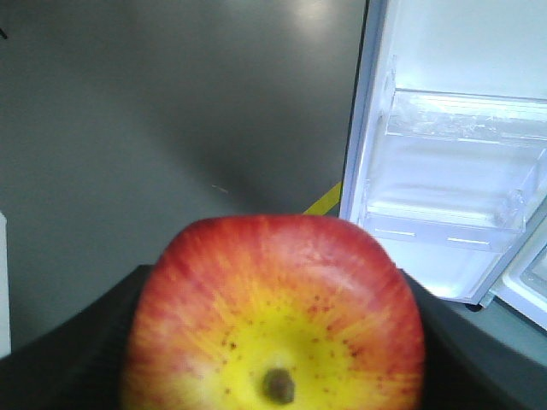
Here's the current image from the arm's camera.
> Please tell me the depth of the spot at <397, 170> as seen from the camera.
Seen from the camera, the spot at <397, 170> lies at a depth of 0.77 metres.
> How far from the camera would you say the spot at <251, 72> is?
From the lens, the spot at <251, 72> is about 1.88 metres away.
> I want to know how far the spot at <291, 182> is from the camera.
The depth of the spot at <291, 182> is 1.46 metres.
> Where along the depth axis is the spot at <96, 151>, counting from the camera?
Looking through the camera, the spot at <96, 151> is about 1.60 metres away.
